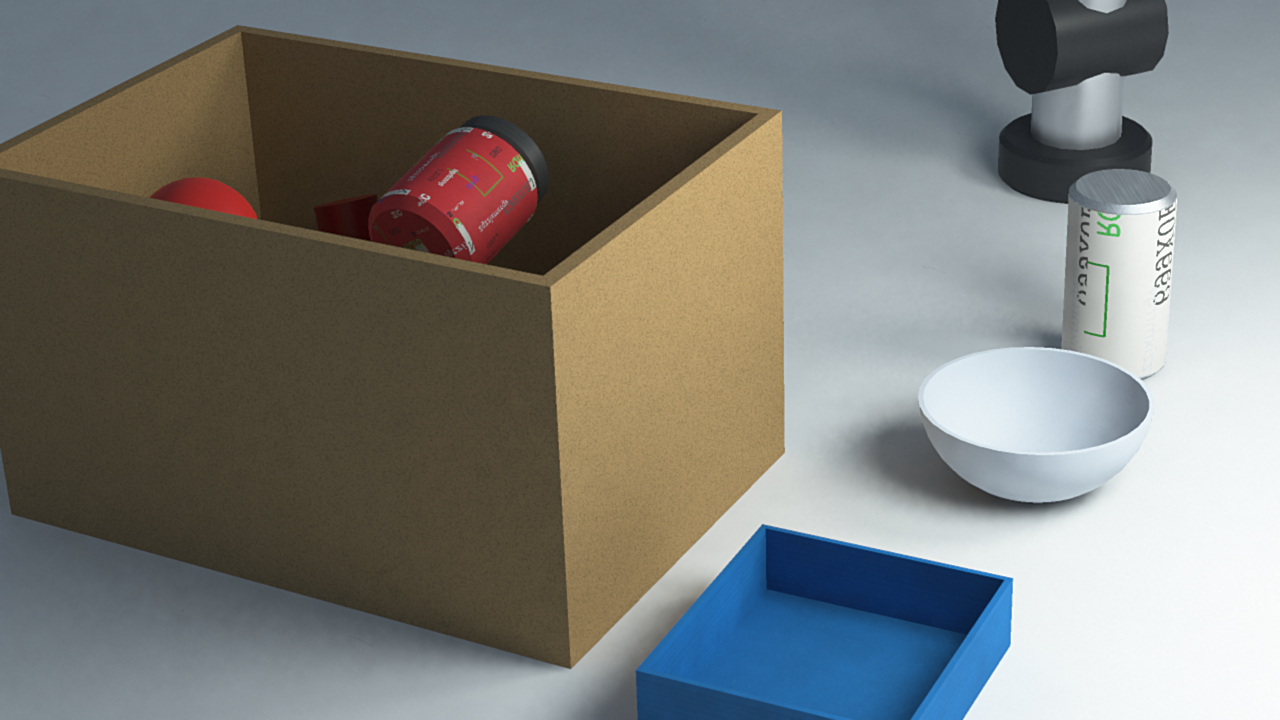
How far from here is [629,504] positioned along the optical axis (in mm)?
1329

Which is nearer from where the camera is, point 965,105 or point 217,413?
point 217,413

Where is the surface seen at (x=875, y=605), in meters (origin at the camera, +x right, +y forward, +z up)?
(0.126, 1.334, -0.131)

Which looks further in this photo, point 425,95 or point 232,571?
point 425,95

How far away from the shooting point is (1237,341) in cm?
162.1

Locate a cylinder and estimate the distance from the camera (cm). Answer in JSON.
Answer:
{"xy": [346, 216], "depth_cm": 146.3}

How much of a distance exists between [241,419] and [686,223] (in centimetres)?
26.2

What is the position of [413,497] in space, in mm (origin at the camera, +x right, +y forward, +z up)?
(-119, 1307, -72)

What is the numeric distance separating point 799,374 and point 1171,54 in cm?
67.4

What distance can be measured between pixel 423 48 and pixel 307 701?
1.009 m

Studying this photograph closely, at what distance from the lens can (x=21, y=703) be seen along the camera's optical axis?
1292 mm

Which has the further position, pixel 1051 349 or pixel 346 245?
pixel 1051 349

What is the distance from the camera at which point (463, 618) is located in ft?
4.350

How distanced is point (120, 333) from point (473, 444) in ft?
0.742

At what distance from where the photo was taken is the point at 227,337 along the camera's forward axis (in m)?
1.324

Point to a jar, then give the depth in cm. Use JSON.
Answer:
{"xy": [464, 193], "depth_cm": 138.6}

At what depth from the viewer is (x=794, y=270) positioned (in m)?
1.743

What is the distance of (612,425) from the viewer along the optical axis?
1.293m

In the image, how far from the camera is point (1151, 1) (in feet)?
5.896
